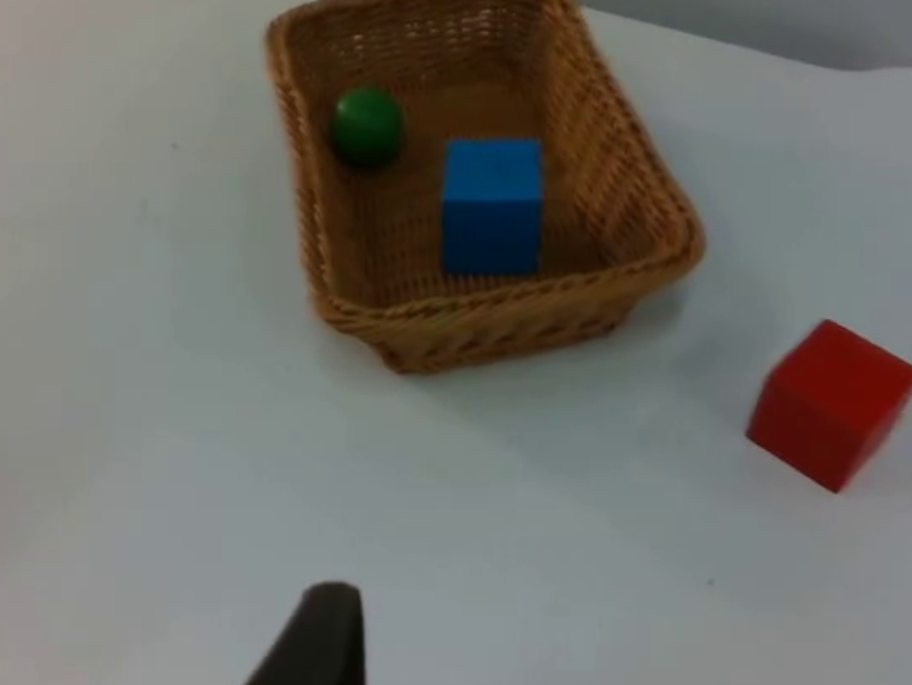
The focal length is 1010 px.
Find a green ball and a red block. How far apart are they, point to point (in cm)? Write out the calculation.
Green ball: pixel (366, 122), depth ≈ 58.5 cm
Red block: pixel (834, 398), depth ≈ 44.6 cm
Offset in the image plane ≈ 26.1 cm
Depth offset = 58.5 − 44.6 = 13.9 cm
Total distance = √(offset in the image plane² + depth offset²) = √(26.1² + 13.9²) = 29.6 cm
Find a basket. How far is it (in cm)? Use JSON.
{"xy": [481, 52], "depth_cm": 67.5}
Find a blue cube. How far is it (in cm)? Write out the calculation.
Position in the image: (493, 182)
Edges: (492, 139), (492, 274)
Size in pixels = 274 − 139 = 135 px
Real size ≈ 7.1 cm
Distance from the camera = focal length × real size / size in pixels = 1010 × 7.1 / 135 = 53.1 cm
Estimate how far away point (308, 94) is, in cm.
62.0
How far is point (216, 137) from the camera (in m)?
0.660
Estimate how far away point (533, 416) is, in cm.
50.5
